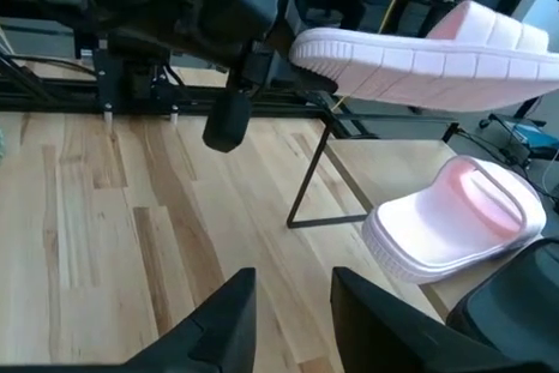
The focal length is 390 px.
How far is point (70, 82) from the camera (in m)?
0.641
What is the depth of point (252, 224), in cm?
54.0
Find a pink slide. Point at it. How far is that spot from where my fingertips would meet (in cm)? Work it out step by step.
Where the fingertips would meet: at (300, 283), depth ≈ 10.9 cm
Pink slide: at (442, 228), depth ≈ 34.6 cm
Forward = object depth - fingertip depth = 34.6 - 10.9 = 23.7 cm
Right of the fingertips ≈ 14.9 cm
Down from the fingertips ≈ -0.8 cm
Total distance = √(forward² + right² + down²) = √(23.7² + 14.9² + (-0.8)²) = 28.0 cm
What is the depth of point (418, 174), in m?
0.453
